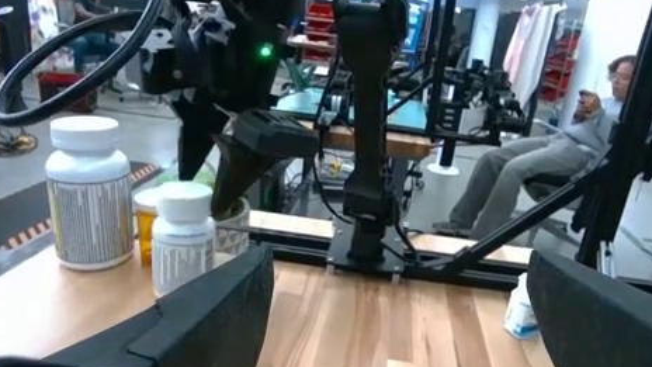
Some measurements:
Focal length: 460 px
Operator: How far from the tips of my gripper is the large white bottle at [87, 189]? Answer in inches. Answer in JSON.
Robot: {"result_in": 14.7}
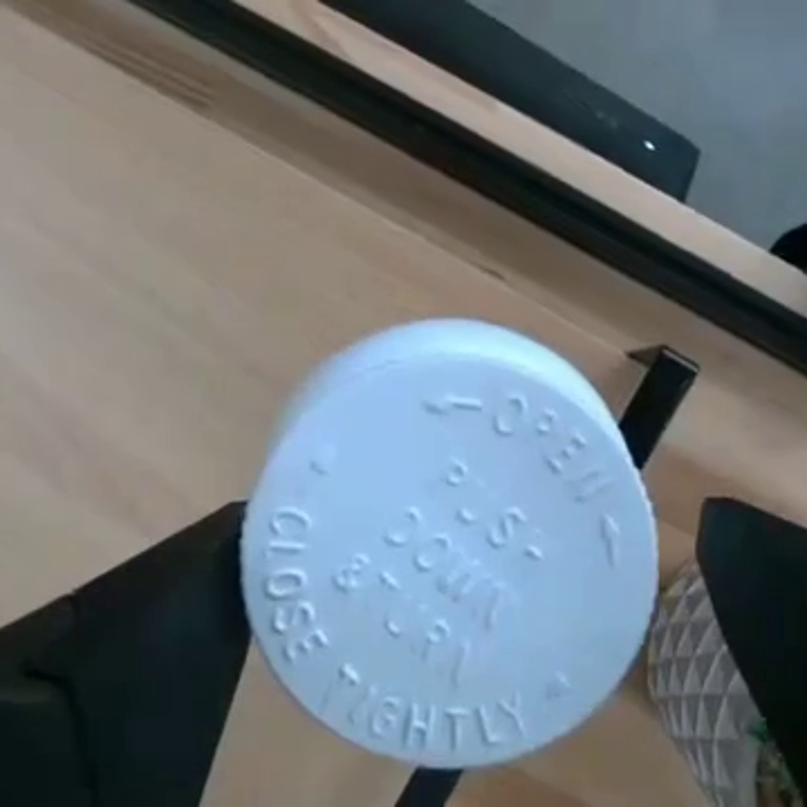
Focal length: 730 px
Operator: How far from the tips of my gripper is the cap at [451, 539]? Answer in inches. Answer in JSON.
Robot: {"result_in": 0.7}
